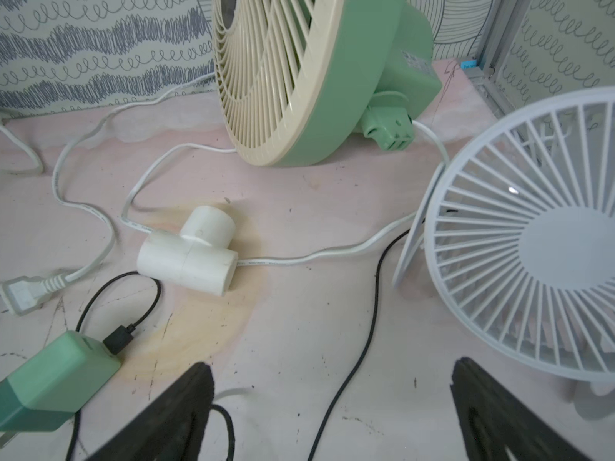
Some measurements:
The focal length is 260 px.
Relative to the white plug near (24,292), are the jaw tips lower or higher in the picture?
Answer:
lower
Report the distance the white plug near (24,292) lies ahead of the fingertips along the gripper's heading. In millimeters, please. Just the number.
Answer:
104
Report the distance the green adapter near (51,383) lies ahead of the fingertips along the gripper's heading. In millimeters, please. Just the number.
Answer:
33
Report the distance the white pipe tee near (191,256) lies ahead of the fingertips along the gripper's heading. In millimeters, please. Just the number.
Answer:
97
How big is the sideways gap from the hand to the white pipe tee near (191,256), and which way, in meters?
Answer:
left: 0.102
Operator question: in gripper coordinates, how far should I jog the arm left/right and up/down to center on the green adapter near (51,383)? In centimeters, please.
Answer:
left: 16.4, then down: 5.6
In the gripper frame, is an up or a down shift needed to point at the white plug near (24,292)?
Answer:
down
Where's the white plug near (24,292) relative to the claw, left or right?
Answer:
left
